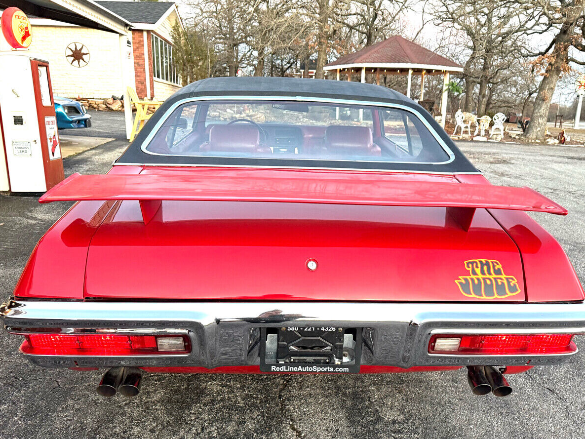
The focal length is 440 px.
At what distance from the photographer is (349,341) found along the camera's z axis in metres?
1.69

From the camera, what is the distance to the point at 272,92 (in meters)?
2.53

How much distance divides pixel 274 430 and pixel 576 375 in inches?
70.2

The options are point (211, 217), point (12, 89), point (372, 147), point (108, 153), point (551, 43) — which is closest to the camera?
point (211, 217)

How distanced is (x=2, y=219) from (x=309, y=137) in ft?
13.6

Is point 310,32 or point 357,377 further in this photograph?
point 310,32

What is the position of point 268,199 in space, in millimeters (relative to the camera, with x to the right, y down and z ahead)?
(-77, -65, 1426)

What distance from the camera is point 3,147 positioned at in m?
5.94

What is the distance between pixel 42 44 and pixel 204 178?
22881mm

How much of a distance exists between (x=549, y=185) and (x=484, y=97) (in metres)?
21.8

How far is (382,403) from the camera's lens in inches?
87.0

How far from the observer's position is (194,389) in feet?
7.44

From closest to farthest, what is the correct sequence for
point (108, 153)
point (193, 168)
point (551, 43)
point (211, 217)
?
point (211, 217) → point (193, 168) → point (108, 153) → point (551, 43)

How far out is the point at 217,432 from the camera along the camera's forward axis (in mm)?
1975

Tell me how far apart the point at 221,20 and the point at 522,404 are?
73.2ft

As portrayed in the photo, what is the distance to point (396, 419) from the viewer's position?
6.89 ft

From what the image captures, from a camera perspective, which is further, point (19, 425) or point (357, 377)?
point (357, 377)

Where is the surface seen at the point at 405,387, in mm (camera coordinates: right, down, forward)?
(603, 898, 2350)

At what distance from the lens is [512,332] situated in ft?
5.22

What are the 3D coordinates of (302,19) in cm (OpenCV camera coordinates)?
(39, -788, 1740)

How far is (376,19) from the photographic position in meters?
24.6

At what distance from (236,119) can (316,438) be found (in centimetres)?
191

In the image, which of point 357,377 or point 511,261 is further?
point 357,377
